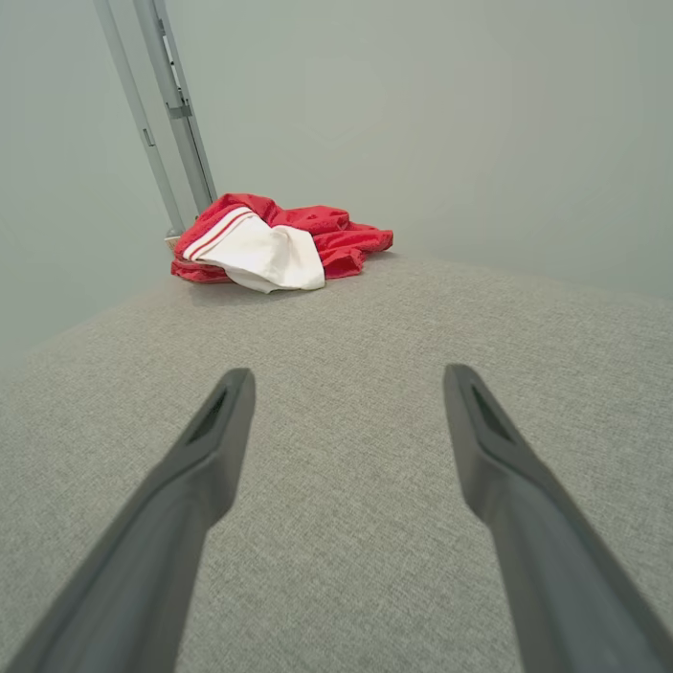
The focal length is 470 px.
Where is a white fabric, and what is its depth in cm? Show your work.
Location: (265, 255)
Edges: (207, 232), (324, 278)
Size in pixels = sqrt((324 - 207)**2 + (278 - 232)**2) = 126 px
True size ~ 11.4 cm
Distance from the camera = focal length * true size / size in pixels = 470 * 11.4 / 126 = 42.5 cm
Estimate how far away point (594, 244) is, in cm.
63.9
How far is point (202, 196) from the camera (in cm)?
115.7
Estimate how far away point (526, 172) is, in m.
0.65
